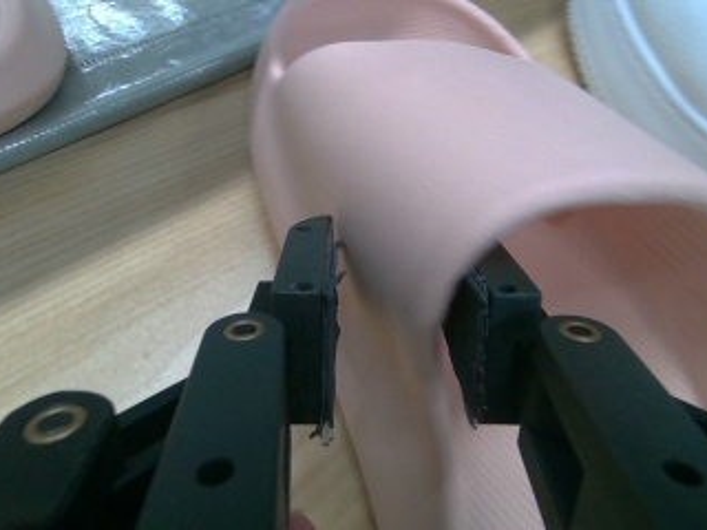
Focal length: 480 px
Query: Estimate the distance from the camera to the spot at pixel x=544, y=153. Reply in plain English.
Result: Measured from the camera, the spot at pixel x=544, y=153 is 0.082 meters away.
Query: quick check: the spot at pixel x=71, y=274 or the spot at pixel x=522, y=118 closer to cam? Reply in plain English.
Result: In the depth comparison of the spot at pixel x=71, y=274 and the spot at pixel x=522, y=118, the closer one is the spot at pixel x=522, y=118.
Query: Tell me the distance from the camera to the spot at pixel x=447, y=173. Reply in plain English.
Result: The camera is separated from the spot at pixel x=447, y=173 by 0.087 meters.
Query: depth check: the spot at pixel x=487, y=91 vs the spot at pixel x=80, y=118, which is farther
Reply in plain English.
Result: Of the spot at pixel x=487, y=91 and the spot at pixel x=80, y=118, the more remote from the camera is the spot at pixel x=80, y=118.
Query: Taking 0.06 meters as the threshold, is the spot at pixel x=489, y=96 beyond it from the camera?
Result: Yes.
